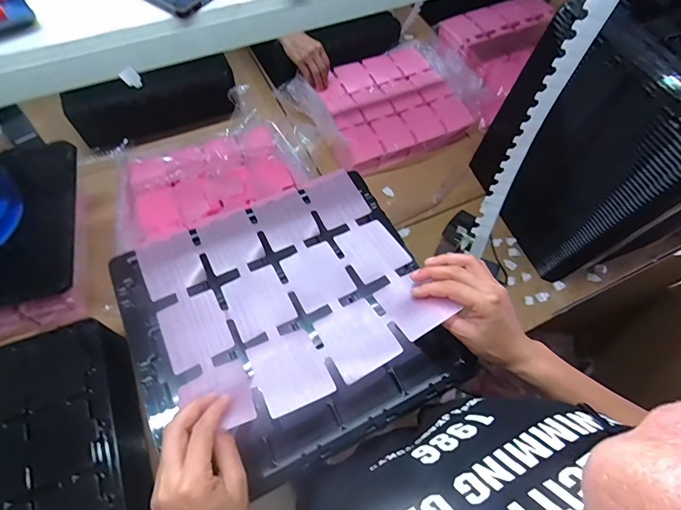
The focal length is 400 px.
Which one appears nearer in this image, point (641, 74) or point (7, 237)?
point (641, 74)

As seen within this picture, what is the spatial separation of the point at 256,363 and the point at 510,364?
27.8cm

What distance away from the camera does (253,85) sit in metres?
1.01

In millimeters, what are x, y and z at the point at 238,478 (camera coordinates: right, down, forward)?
(-90, 198, 352)

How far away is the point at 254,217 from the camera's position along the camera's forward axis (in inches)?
22.08

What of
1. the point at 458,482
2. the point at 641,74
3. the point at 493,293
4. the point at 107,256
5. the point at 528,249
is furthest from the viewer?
the point at 528,249

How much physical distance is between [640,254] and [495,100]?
46.5 centimetres

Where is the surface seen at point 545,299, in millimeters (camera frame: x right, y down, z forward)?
(418, 91, 811)

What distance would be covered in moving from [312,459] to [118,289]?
12.49 inches

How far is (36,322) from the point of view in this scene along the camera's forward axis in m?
0.71

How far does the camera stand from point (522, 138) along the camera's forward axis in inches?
20.53

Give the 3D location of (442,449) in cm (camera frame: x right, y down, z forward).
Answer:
(8.0, 15.1, 31.0)

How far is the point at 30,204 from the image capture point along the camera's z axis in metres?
0.70

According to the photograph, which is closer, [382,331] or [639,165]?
[382,331]

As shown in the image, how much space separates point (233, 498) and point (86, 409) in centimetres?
36.6

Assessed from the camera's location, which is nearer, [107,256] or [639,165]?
[639,165]

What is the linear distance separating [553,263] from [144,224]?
80.8cm

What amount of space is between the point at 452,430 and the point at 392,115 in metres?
0.75

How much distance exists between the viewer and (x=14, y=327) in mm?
693

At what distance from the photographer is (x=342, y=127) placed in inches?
34.42

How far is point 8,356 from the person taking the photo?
1.951 ft

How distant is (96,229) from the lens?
0.80 m

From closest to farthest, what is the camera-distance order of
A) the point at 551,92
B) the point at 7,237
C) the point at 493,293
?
1. the point at 493,293
2. the point at 551,92
3. the point at 7,237
